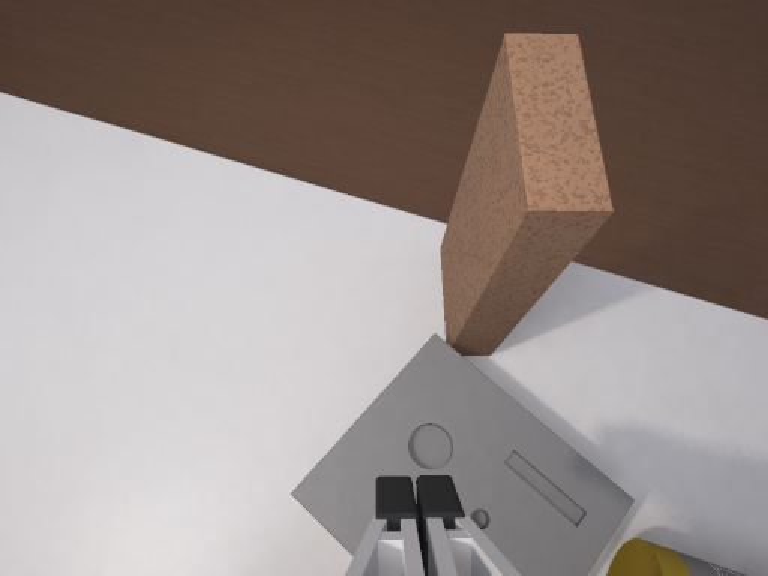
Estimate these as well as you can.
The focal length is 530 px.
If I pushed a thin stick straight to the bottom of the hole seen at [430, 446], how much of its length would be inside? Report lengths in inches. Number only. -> 0.3
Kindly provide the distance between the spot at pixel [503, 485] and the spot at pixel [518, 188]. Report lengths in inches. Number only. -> 6.9
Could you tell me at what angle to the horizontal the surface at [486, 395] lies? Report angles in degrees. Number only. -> 0
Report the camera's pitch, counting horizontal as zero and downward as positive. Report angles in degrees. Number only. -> 68
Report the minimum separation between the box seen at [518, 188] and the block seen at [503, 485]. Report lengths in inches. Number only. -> 0.2
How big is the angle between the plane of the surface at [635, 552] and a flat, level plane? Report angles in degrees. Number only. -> 90
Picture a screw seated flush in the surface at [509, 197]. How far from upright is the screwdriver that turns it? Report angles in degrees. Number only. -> 90
